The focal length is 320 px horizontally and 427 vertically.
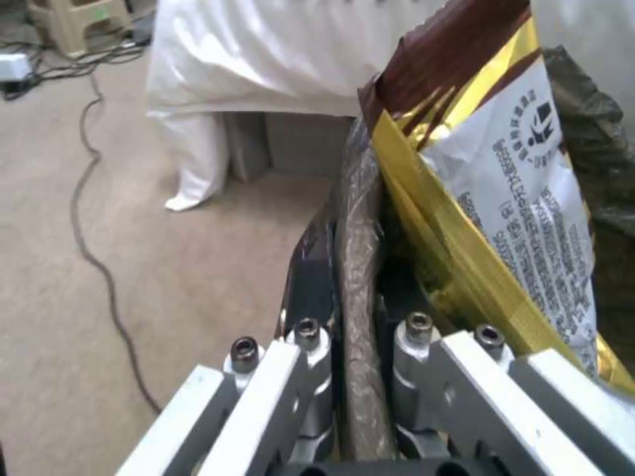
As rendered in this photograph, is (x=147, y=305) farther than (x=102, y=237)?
No

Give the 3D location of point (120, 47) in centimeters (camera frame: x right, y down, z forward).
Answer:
(-96.6, -71.2, 158.4)

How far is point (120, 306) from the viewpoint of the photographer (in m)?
0.659

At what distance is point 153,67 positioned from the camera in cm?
71.6

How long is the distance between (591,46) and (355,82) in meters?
0.332

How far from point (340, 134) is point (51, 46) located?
165.3cm

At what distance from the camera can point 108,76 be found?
1370 mm

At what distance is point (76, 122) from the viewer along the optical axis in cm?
113.5

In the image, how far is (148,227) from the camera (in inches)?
31.58

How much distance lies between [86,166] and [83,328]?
509 millimetres

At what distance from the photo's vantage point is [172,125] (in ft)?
2.507

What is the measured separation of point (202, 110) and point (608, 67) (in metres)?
0.712

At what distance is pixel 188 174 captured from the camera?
81.7 cm

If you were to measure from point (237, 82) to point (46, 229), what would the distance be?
1.876ft

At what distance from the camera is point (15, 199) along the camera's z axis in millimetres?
877

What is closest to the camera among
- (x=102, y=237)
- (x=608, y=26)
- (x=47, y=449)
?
(x=608, y=26)

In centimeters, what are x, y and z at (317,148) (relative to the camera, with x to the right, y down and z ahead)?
(0.3, -18.6, 87.1)

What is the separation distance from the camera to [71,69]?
143.2 centimetres

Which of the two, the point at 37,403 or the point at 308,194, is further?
the point at 308,194

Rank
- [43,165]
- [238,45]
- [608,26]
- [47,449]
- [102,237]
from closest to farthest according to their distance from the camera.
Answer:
1. [608,26]
2. [47,449]
3. [238,45]
4. [102,237]
5. [43,165]

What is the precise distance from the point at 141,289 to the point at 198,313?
14.4cm

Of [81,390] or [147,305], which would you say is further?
[147,305]

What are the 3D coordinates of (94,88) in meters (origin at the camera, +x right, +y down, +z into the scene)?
(-0.898, -0.461, 1.300)
